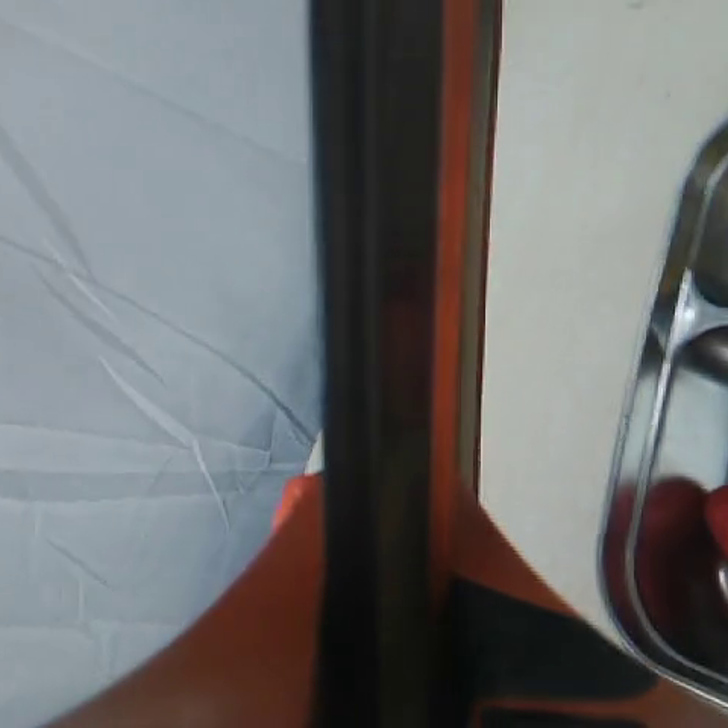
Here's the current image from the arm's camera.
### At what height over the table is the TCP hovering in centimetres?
22.4 cm

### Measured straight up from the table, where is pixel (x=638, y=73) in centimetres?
0.0 cm

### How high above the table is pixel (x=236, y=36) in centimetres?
15.6 cm

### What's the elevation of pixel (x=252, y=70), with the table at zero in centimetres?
13.6 cm

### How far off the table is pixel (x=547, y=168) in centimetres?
0.0 cm

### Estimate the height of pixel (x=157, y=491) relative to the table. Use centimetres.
8.0 cm

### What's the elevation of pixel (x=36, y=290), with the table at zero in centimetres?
21.9 cm

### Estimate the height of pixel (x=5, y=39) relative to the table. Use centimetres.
29.3 cm

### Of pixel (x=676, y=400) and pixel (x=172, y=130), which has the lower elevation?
Pixel (x=676, y=400)

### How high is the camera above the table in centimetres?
29.8 cm

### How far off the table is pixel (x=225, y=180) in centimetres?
12.3 cm

